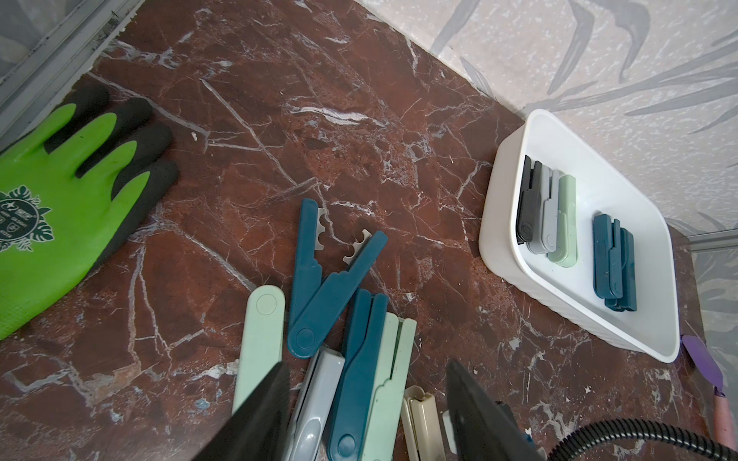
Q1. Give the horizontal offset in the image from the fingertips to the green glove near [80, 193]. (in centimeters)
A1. 22.0 to the left

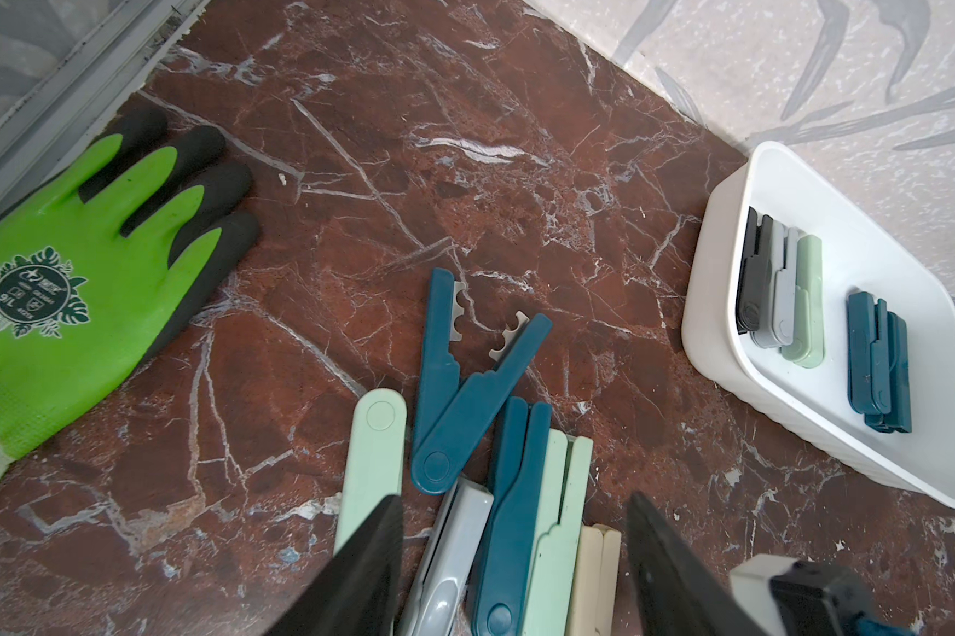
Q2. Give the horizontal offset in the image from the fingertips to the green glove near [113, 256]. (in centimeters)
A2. 22.0 to the left

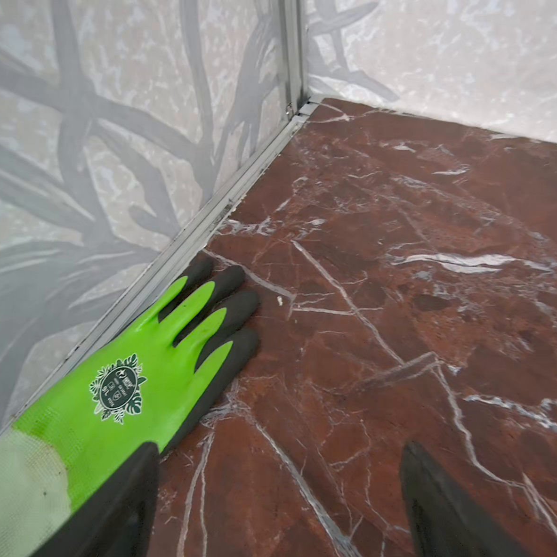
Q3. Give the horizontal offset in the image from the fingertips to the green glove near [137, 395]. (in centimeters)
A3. 9.8 to the left

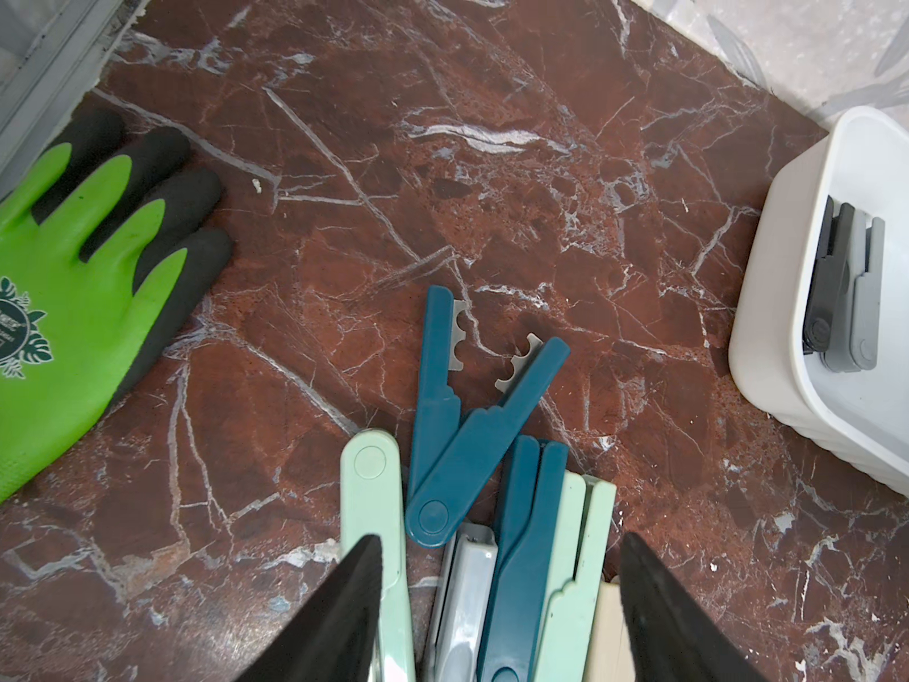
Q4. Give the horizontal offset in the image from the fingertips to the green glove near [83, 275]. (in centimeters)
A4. 20.7 to the left

